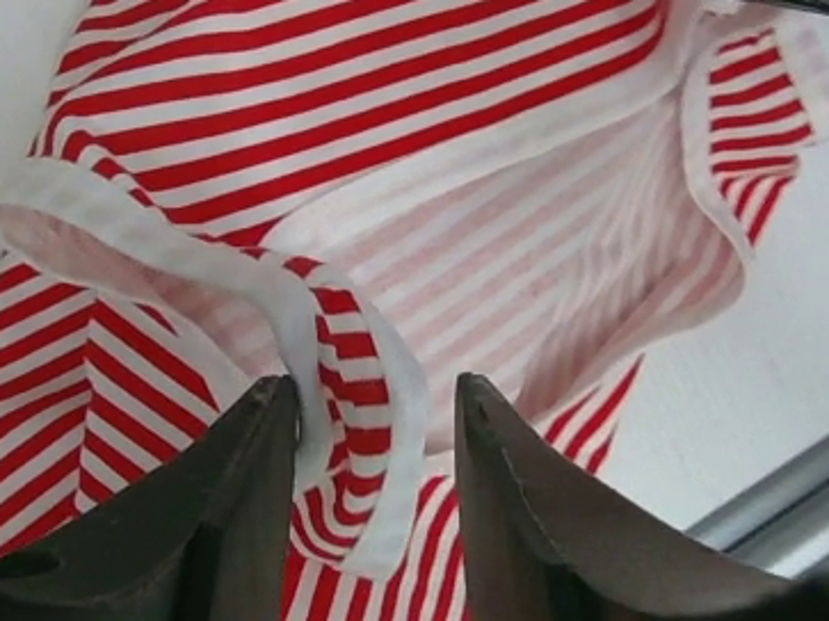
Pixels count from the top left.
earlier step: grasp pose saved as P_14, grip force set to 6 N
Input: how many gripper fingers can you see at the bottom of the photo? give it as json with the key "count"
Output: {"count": 2}
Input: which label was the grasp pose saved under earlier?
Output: the grasp pose was saved as P_14.
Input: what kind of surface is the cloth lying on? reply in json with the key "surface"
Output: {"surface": "plain white surface"}
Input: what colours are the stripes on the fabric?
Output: red and white
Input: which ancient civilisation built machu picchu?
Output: machu picchu was built by the inca.
